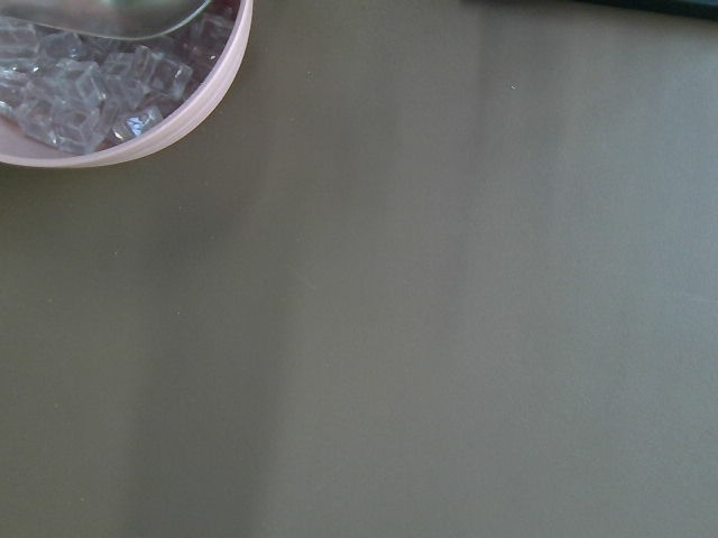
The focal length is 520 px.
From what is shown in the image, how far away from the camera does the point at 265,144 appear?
34.4 centimetres

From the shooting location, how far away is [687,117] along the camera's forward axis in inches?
13.50

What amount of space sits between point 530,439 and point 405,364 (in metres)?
0.095

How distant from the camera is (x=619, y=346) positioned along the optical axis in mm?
340

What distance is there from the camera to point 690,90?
1.126ft

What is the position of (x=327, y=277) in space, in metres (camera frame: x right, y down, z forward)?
(-0.022, 0.007, 0.342)

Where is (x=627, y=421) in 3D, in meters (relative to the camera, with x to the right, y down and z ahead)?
(0.175, 0.102, 0.339)

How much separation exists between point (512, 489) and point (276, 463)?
0.508 feet

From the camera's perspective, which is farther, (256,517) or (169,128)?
(256,517)

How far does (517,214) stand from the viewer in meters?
0.342

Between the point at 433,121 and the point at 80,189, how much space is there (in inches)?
9.39

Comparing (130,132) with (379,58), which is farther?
(379,58)

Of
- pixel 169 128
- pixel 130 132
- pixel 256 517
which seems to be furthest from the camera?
pixel 256 517

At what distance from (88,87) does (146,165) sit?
0.066 metres

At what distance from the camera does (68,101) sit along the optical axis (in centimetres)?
28.6

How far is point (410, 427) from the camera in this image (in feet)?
1.115

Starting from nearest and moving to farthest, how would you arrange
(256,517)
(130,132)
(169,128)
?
(169,128)
(130,132)
(256,517)

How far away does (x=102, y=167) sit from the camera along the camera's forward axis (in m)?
0.344

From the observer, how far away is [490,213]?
1.123 ft

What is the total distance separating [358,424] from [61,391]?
197 mm

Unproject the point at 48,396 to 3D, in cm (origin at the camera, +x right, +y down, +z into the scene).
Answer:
(-20.5, 8.5, 34.1)
